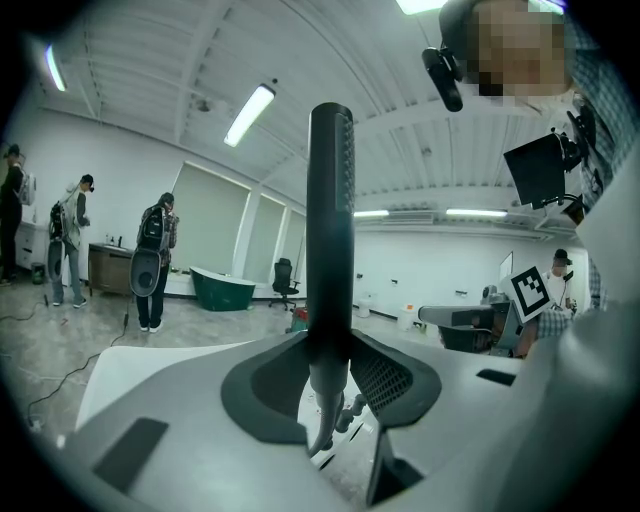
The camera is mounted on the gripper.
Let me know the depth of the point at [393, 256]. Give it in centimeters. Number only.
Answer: 413.6
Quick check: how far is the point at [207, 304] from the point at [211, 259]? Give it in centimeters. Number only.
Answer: 99.4
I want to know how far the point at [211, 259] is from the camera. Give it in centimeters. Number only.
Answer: 274.3
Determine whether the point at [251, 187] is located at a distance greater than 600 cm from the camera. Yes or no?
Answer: No
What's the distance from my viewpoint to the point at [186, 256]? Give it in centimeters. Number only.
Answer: 235.0
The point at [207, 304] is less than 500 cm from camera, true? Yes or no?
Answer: Yes
